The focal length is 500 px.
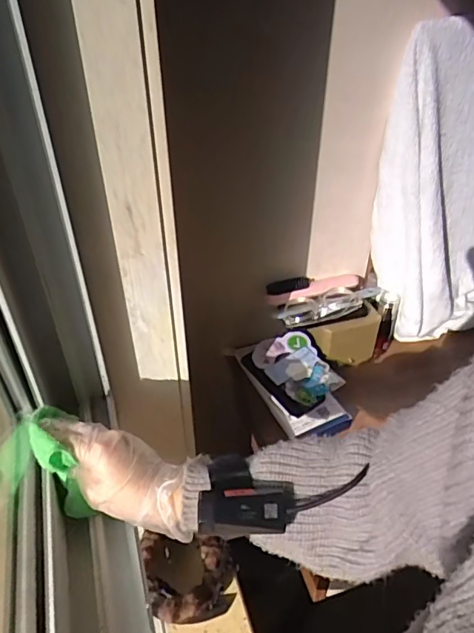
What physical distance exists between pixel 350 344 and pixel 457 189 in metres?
0.35

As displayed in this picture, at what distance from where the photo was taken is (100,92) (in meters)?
0.41

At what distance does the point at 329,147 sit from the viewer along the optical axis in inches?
36.73

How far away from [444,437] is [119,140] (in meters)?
0.36

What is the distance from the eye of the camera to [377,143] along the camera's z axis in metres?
1.03

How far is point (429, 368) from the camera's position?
96.9 centimetres

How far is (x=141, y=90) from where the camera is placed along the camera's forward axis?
0.42 metres

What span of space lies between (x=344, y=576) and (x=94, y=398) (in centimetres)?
36.3

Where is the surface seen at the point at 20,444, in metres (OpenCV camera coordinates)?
(-0.204, 0.120, 0.467)

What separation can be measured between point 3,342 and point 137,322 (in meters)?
0.17

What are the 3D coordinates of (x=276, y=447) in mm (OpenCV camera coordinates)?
(35, 114, 433)

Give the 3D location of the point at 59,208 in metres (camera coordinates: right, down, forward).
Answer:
(-0.157, -0.096, 0.440)

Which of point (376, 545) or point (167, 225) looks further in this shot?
point (167, 225)

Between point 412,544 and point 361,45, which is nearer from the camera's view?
point 412,544

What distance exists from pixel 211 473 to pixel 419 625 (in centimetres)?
21.2

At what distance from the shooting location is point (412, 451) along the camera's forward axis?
13.53 inches

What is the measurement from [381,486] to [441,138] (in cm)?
67.7

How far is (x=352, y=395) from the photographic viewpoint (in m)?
0.90

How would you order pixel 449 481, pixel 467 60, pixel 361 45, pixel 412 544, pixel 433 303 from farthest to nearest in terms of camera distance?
pixel 433 303
pixel 467 60
pixel 361 45
pixel 412 544
pixel 449 481

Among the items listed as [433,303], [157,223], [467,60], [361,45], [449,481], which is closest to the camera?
[449,481]

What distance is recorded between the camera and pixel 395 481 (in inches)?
13.97

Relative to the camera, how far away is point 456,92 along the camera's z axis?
2.606 ft

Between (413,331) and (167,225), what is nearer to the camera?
(167,225)
